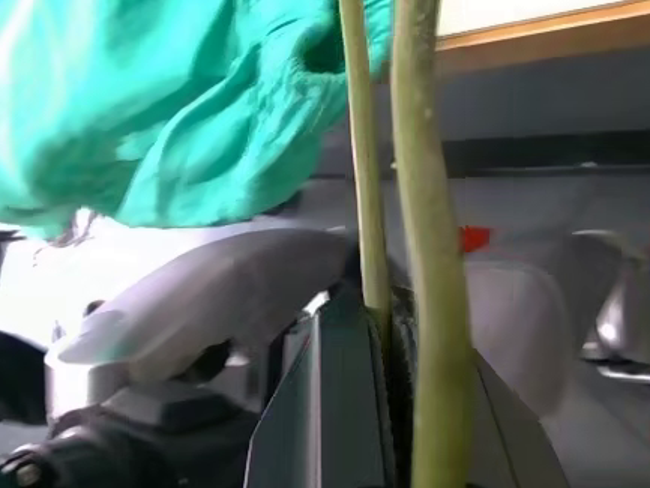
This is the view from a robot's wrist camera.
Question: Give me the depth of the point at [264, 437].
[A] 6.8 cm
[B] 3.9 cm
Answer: [A] 6.8 cm

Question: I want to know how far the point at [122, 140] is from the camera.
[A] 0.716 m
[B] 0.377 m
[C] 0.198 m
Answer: [C] 0.198 m

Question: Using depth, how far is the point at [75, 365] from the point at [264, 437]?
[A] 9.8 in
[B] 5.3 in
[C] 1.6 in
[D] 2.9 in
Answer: [A] 9.8 in

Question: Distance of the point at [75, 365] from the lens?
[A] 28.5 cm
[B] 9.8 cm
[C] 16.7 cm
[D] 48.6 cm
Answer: [A] 28.5 cm

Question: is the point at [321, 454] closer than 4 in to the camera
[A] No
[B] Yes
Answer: [B] Yes

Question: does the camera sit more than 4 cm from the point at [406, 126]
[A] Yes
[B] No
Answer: [A] Yes

